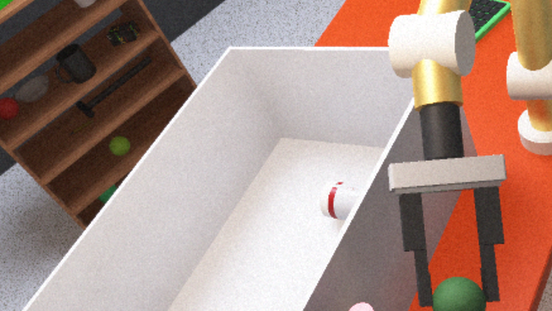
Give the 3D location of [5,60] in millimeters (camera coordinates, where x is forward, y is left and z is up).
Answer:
(2150, 829, 293)

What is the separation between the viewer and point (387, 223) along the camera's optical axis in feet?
2.767

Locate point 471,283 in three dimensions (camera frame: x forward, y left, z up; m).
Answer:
(0.688, -0.205, -0.134)

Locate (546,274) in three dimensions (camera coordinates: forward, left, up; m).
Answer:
(0.881, -0.364, -0.160)

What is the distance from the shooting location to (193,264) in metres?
1.143

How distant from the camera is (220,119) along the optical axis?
1162mm

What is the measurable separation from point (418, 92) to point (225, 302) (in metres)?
0.510

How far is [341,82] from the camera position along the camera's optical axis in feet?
3.556

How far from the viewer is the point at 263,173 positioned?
1246mm

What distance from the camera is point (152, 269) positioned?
1072 mm

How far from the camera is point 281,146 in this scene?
1281 mm

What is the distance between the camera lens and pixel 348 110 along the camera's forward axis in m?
1.130

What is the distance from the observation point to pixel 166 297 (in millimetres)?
1100
